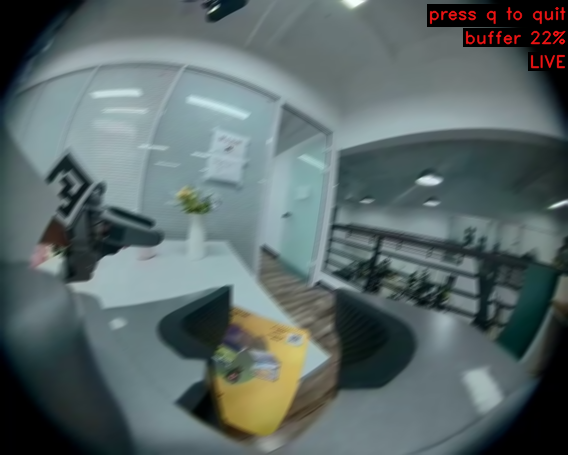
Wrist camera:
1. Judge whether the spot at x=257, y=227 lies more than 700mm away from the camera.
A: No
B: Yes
B
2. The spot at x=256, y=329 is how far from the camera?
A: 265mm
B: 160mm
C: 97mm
A
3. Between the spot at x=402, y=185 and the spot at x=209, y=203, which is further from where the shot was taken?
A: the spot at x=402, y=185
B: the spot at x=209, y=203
A
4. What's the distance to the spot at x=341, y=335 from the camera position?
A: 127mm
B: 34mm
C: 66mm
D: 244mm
C
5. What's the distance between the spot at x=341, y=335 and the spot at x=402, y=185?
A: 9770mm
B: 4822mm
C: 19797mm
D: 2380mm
B
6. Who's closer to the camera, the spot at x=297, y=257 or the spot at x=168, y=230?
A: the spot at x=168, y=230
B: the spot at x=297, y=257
A
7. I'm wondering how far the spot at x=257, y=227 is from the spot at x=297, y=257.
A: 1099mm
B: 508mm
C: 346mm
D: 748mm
A
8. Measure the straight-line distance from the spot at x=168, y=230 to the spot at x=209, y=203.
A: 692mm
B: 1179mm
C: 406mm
A
